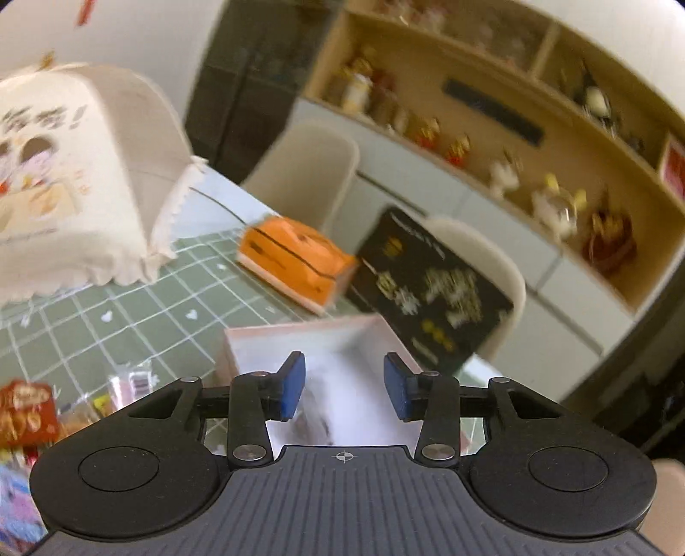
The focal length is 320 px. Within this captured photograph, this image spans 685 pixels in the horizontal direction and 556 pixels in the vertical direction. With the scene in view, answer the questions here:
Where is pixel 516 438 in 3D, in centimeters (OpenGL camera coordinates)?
(4.0, -3.6, -5.9)

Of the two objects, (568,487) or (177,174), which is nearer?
(568,487)

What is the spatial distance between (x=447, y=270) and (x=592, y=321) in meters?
0.944

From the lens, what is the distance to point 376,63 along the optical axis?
1238 mm

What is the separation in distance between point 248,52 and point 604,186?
1.797 meters

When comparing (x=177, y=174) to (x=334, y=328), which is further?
(x=177, y=174)

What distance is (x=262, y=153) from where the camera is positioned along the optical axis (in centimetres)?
143.0

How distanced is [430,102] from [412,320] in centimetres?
117.2

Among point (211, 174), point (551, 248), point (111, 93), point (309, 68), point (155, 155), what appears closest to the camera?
point (111, 93)

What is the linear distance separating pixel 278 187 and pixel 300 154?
6.35 inches

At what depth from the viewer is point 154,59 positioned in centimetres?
118.5

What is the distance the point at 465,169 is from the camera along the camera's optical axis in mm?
1218

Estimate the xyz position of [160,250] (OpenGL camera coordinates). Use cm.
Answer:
(-24.3, 4.3, -37.7)

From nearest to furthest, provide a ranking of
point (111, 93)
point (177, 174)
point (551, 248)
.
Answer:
point (111, 93), point (177, 174), point (551, 248)

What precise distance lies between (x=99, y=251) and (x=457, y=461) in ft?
1.358

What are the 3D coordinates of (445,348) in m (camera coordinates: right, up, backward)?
(0.143, -0.092, -0.424)

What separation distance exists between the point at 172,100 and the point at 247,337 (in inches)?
73.41

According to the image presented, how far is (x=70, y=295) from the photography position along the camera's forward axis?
0.899 ft

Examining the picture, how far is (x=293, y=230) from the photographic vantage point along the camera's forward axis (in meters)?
0.436

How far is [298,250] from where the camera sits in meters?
0.420

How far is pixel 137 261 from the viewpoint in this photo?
347 mm

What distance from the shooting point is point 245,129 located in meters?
1.442

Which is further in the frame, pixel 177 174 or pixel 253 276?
pixel 177 174
